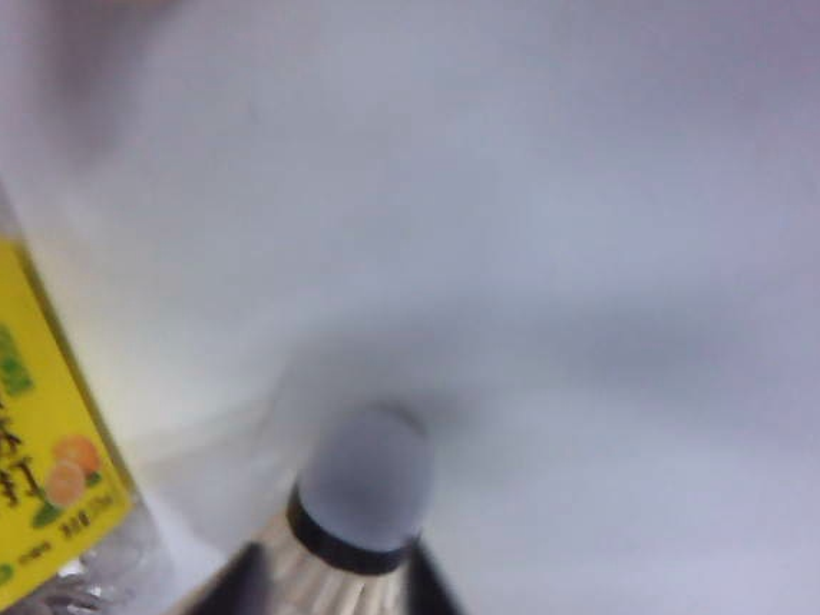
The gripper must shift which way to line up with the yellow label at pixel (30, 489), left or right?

left

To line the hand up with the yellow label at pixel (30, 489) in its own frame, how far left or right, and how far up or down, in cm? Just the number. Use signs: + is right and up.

-8.1, -3.8

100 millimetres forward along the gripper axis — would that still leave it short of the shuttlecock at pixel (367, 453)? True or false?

false

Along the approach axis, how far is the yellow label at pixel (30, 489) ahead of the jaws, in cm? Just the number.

5.1

